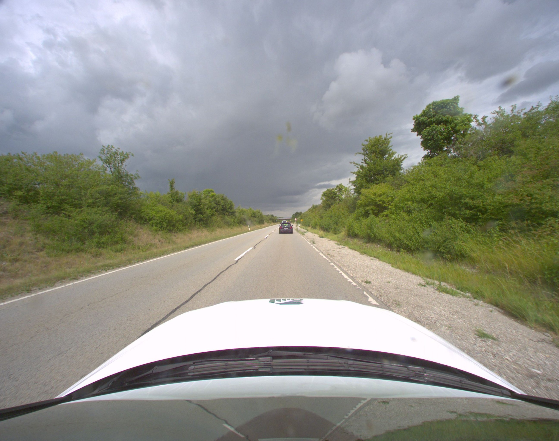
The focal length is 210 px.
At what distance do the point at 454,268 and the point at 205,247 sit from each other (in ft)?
39.7

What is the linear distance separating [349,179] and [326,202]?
23626 mm

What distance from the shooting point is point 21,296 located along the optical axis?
4.68 metres

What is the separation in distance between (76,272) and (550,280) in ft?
41.5

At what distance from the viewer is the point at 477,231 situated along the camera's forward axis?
21.9ft

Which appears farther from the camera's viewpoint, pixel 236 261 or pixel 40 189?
pixel 40 189

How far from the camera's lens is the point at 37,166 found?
12050 mm

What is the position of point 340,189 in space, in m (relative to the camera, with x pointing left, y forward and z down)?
(-11.29, 41.31, -5.78)

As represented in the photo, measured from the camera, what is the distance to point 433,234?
793cm

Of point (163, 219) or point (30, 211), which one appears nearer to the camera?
point (30, 211)

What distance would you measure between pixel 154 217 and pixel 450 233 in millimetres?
19807

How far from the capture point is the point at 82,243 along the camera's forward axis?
34.2ft

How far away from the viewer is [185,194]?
26291 millimetres

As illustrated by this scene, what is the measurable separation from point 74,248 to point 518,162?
18.9 m

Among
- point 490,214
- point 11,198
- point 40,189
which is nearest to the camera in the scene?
point 490,214

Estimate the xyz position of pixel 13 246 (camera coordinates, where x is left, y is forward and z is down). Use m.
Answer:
(10.45, 8.11, 1.03)

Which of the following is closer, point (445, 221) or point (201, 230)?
point (445, 221)

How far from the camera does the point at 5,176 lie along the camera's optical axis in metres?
10.4

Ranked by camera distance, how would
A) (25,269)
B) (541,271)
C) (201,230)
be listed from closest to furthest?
(541,271) → (25,269) → (201,230)

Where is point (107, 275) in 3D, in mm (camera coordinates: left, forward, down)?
(5334, 6337, 1679)

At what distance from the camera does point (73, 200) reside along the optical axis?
11.8 meters

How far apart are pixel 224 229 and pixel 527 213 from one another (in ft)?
105

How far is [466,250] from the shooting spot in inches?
250
